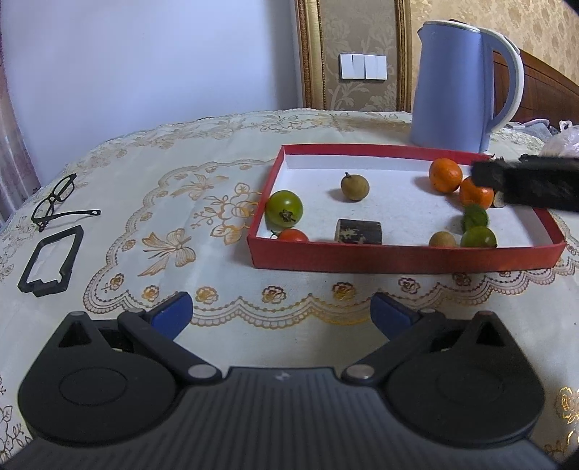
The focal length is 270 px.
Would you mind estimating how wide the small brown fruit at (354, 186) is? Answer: 31 mm
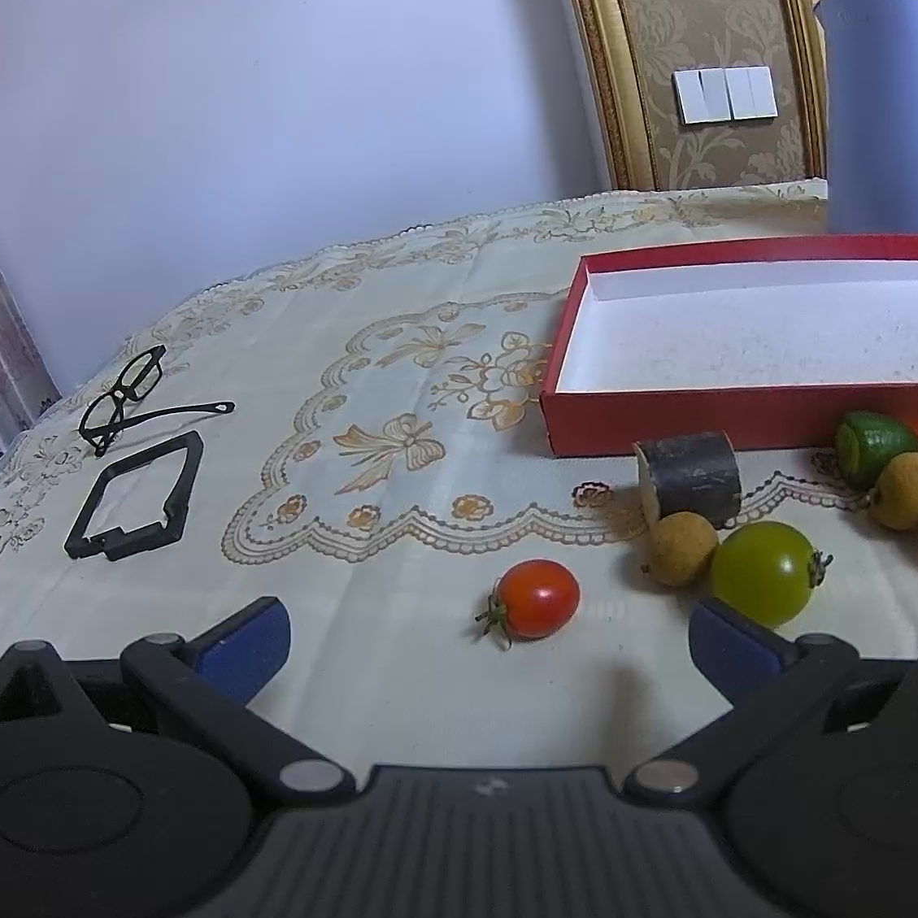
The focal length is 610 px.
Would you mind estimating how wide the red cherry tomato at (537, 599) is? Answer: 27 mm
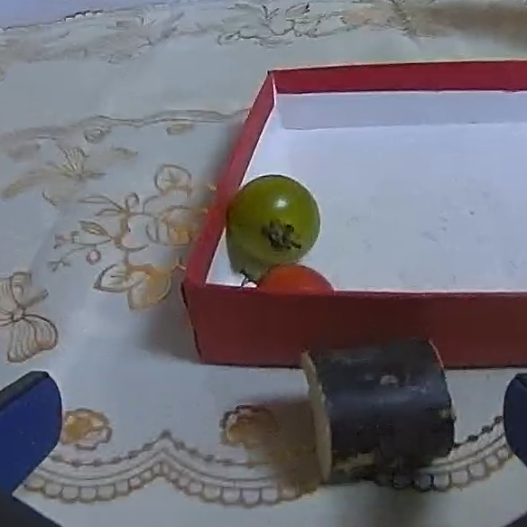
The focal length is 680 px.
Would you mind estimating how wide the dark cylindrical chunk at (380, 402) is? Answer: 34 mm
